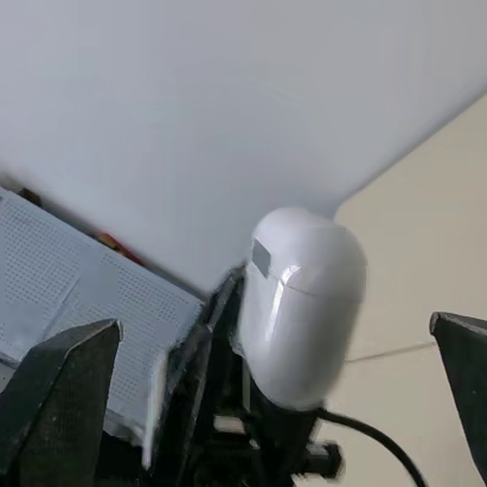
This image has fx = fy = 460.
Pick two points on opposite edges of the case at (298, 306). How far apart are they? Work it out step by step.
Physical size ≈ 4.8 cm
Opposite edges: (277, 405), (319, 215)
Size in the image = √((319 − 277)² + (405 − 215)²) = 195 px
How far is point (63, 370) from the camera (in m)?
0.073
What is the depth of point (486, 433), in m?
0.083
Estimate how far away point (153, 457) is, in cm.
15.3
